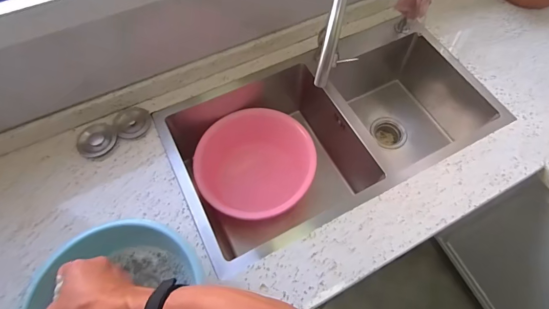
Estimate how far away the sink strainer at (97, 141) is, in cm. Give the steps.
Opposite edges: (76, 141), (117, 141)
Real span ≈ 9.2 cm
Apparent span = 117 - 76 = 41 px
Focal length ≈ 340 px
Distance from the camera = focal length · real span / apparent span = 340 · 9.2 / 41 = 76.3 cm
